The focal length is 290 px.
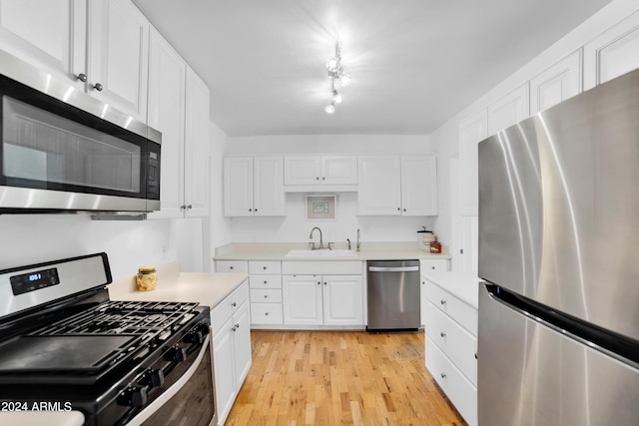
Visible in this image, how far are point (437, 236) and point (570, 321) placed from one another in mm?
2945

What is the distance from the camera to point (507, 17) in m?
1.52

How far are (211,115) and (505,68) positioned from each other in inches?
103

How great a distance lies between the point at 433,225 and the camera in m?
3.80

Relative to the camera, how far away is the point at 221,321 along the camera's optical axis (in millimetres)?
1810

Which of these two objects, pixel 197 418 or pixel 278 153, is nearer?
pixel 197 418

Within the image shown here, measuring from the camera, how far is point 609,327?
672 millimetres

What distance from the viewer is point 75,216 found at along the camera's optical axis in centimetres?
147

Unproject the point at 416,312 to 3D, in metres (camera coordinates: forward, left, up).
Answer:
(3.29, -1.09, -1.11)

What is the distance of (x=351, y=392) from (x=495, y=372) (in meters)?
1.41

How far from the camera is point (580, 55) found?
129 cm

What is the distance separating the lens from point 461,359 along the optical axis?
180cm

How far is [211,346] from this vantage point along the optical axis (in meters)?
1.58

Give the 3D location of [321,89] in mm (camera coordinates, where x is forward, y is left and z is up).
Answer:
(2412, -20, 1014)

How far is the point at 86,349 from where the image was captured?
957 mm

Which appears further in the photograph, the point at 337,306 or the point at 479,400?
the point at 337,306

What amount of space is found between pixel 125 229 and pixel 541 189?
2.13 metres

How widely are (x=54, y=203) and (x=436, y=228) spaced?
3629 mm

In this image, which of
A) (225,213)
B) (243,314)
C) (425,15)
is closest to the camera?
(425,15)

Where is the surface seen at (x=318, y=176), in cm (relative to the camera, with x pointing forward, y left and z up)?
(362, 2, 45)

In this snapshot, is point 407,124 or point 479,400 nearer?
point 479,400

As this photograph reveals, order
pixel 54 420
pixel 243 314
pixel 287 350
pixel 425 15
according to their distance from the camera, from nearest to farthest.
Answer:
pixel 54 420 → pixel 425 15 → pixel 243 314 → pixel 287 350

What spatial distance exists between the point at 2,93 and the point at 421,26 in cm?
174
